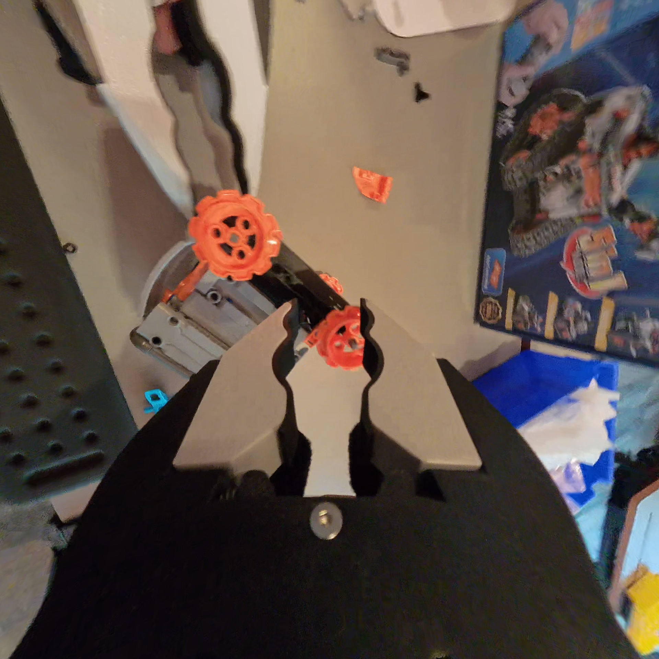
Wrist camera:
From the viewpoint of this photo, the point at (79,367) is two hundred fourteen millimetres away.
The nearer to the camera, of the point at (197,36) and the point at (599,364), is the point at (197,36).
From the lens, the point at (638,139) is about two hundred eleven millimetres away.
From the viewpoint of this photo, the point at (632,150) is two hundred fourteen millimetres away.
